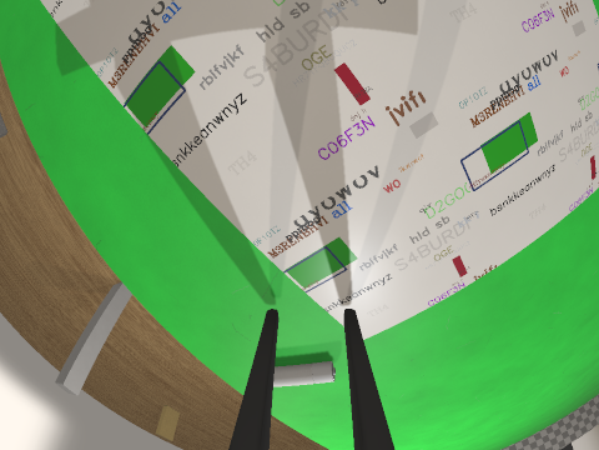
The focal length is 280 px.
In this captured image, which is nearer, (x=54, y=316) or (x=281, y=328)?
(x=281, y=328)

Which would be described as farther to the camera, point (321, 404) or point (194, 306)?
point (321, 404)

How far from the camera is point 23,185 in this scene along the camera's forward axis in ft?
3.512

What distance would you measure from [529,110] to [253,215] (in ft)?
0.418

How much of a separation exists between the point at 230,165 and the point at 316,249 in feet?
0.167

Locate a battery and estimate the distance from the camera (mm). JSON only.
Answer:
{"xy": [303, 374], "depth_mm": 160}

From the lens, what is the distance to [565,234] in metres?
0.112

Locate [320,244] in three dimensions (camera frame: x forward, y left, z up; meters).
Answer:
(0.120, -0.009, -0.008)

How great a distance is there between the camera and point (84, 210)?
11.6 centimetres

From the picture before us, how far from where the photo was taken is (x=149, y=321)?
1558 mm

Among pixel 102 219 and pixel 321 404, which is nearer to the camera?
pixel 102 219

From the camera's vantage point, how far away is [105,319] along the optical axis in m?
1.152

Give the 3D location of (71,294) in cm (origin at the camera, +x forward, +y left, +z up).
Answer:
(151.2, 166.5, -49.9)

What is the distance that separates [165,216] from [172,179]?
0.064 ft

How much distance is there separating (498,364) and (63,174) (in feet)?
1.134

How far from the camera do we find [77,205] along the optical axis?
0.114 metres

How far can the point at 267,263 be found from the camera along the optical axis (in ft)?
0.415

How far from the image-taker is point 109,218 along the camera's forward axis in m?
0.118
